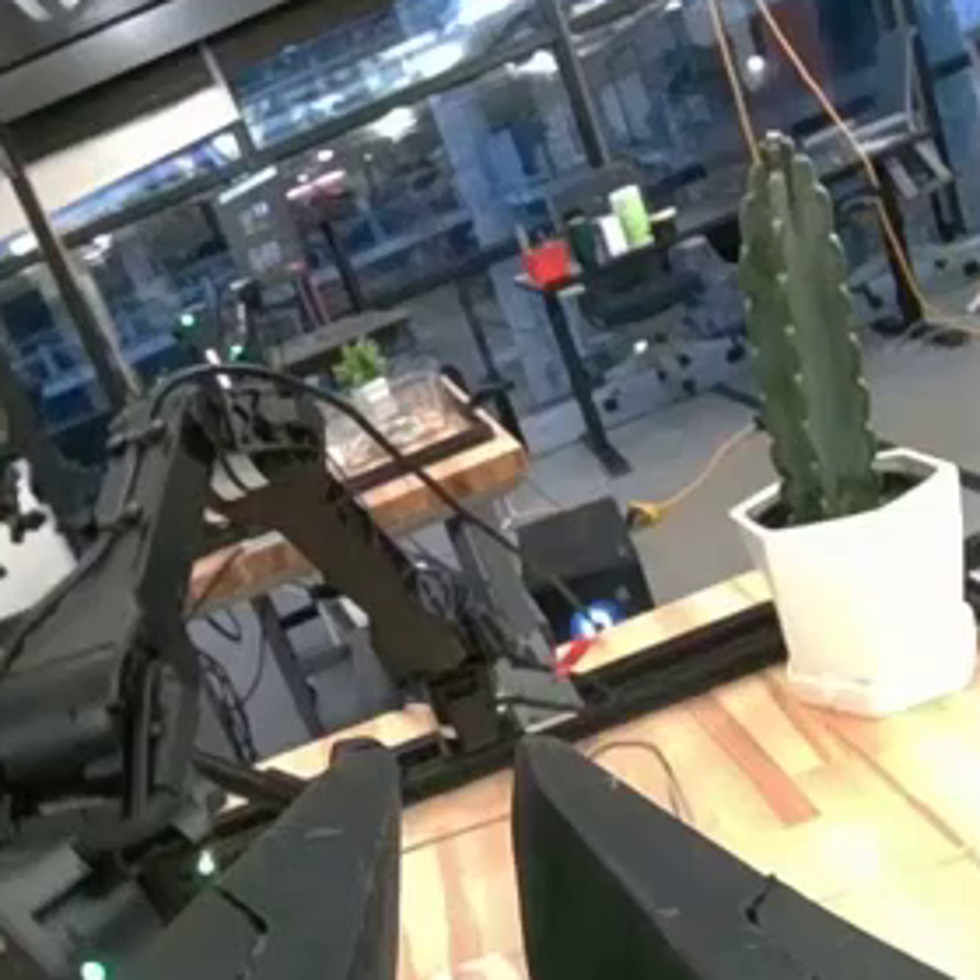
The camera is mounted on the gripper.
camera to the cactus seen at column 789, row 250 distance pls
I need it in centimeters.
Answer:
about 67.8 cm
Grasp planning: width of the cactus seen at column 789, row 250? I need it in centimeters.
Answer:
about 5.9 cm
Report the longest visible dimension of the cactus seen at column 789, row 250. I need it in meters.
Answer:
about 0.235 m
